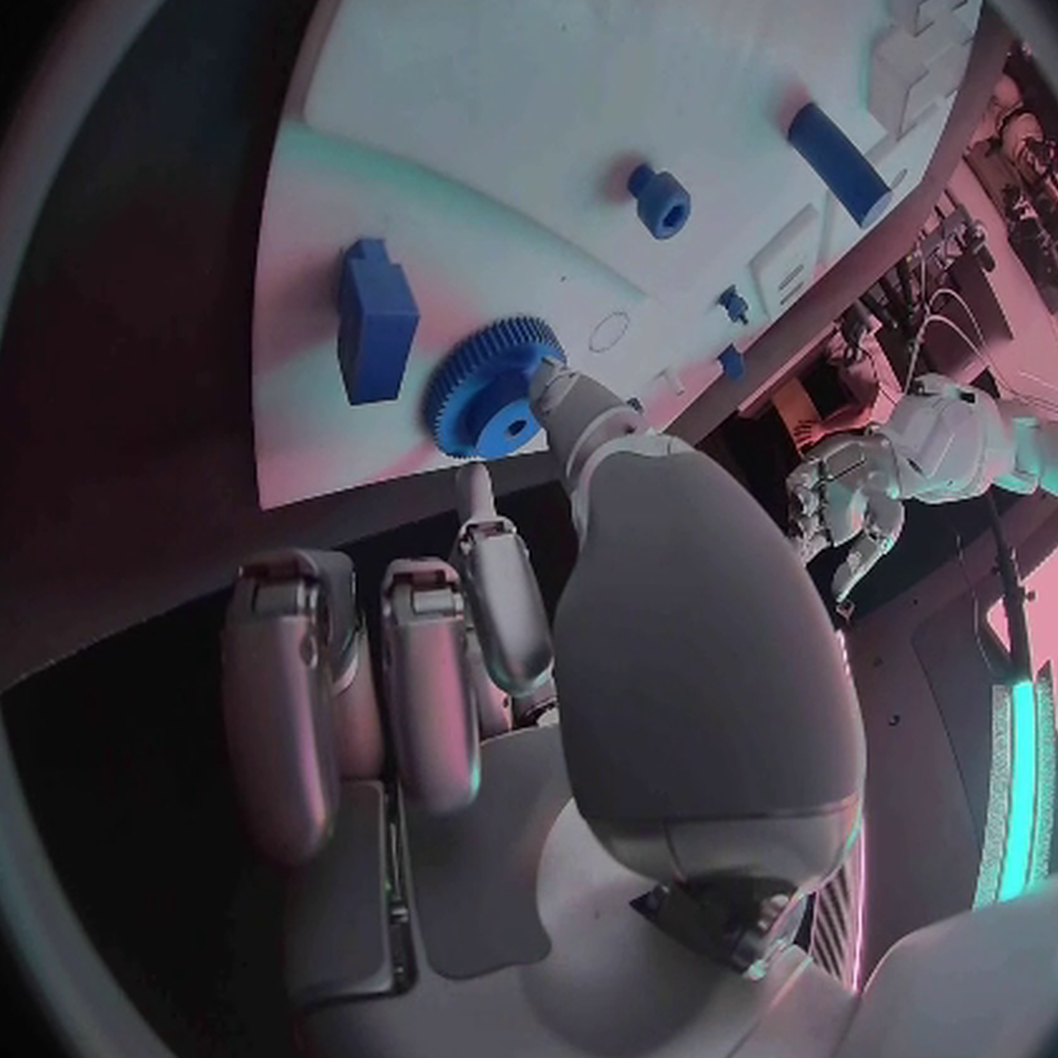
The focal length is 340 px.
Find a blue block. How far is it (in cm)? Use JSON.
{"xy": [376, 318], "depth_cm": 5.4}
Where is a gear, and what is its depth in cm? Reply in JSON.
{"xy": [492, 391], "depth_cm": 11.8}
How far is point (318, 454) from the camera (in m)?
0.105
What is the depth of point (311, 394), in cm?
8.3
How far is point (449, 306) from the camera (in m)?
0.092
